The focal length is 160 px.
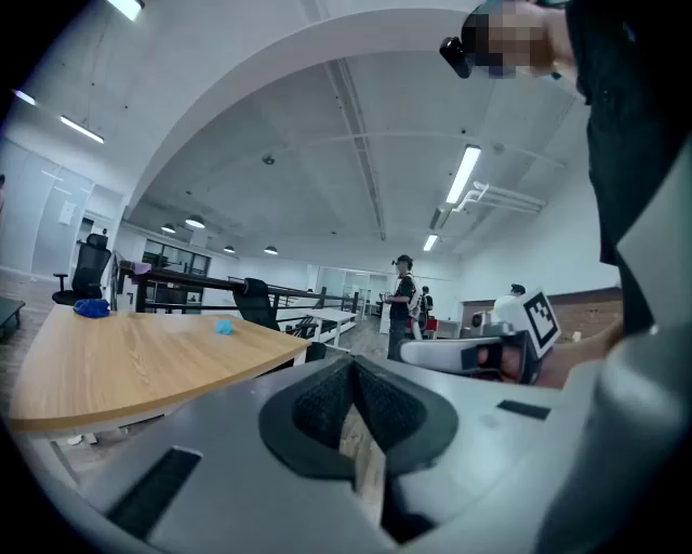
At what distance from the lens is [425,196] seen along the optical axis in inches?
130.39

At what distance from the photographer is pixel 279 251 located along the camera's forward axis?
6429 mm

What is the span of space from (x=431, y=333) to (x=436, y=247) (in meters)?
3.114

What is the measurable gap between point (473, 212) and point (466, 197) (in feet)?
5.301

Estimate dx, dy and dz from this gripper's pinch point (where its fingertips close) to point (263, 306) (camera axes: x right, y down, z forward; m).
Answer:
(-0.878, 0.280, 1.421)

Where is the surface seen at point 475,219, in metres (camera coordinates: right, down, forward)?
(3.246, -1.415, 3.468)

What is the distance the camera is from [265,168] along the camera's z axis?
10.073 feet

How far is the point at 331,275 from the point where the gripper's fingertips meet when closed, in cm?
637.6

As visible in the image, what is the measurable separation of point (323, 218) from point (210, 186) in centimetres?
365.2

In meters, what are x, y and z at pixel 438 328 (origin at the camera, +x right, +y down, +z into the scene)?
(3.088, 1.881, 5.071)

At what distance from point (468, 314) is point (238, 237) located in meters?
9.626

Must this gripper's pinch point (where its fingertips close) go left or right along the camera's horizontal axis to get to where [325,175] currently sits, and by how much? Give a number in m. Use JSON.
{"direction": "left", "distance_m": 0.510}

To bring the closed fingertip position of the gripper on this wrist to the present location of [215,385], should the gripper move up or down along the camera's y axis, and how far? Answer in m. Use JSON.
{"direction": "down", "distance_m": 0.291}

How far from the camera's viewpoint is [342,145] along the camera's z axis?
2408 millimetres

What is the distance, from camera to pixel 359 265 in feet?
20.284

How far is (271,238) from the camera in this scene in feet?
21.329

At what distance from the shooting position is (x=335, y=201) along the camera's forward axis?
4.219m

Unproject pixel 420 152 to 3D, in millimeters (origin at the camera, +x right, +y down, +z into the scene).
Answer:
(1184, -2036, 2218)

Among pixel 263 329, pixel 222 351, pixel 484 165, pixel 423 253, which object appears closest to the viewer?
pixel 222 351

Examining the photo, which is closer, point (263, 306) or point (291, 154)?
point (263, 306)

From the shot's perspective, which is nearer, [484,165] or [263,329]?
[263,329]

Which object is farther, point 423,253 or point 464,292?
point 423,253

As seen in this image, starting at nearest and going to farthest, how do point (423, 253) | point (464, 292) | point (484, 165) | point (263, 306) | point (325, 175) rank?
point (263, 306)
point (484, 165)
point (325, 175)
point (464, 292)
point (423, 253)

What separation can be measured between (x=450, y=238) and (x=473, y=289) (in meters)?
1.802

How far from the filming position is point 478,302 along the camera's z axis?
4095 mm

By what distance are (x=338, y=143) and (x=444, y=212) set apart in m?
2.308

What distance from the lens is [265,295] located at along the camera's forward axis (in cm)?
161.3
